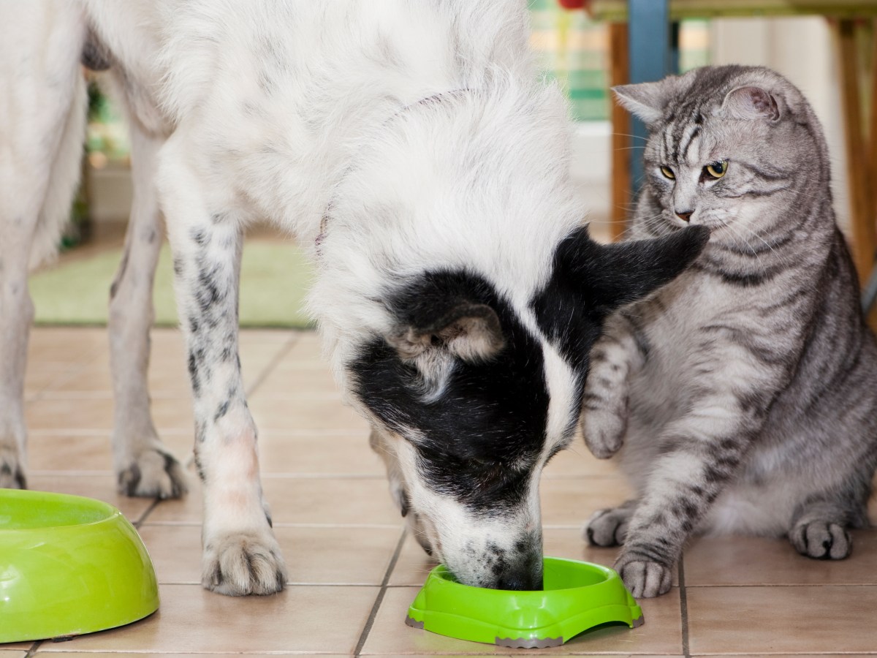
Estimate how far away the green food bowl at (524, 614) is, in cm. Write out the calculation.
Edge pixels: (406, 623), (638, 603)
Physical span ≈ 15.7 cm
Span in pixels = √((638 − 406)² + (623 − 603)²) = 233 px
Focal length ≈ 3410 px
Distance = focal length × physical span ÷ span in pixels = 3410 × 15.7 ÷ 233 = 229.8 cm
